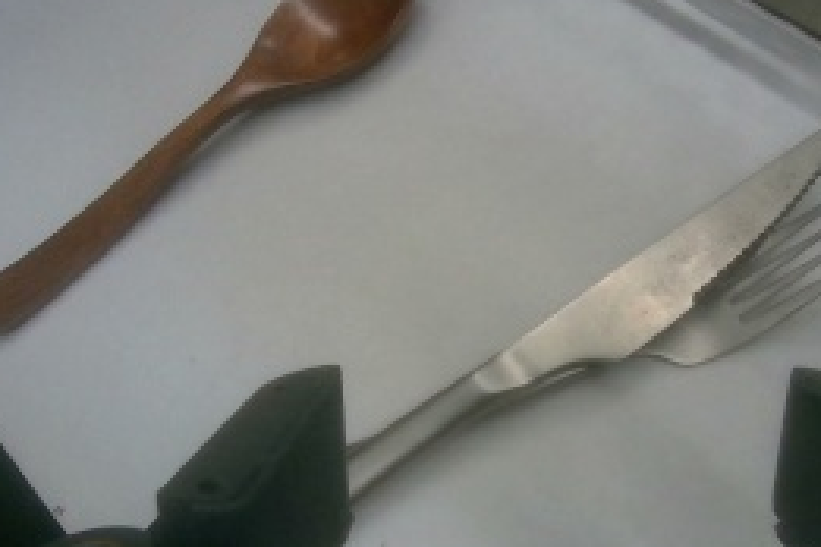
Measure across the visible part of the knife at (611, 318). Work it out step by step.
Physical size ≈ 1.9 cm
Edges: (592, 290), (632, 350)
Size in pixels = sqrt((632 - 592)^2 + (350 - 290)^2) = 72 px
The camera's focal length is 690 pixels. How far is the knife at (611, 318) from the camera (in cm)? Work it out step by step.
Depth = focal length * physical size / size in pixels = 690 * 1.9 / 72 = 18.2 cm
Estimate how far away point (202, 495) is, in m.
0.067
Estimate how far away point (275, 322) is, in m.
0.203
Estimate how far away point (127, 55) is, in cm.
24.4
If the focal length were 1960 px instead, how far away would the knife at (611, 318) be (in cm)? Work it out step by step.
Depth = focal length * physical size / size in pixels = 1960 * 1.9 / 72 = 51.7 cm
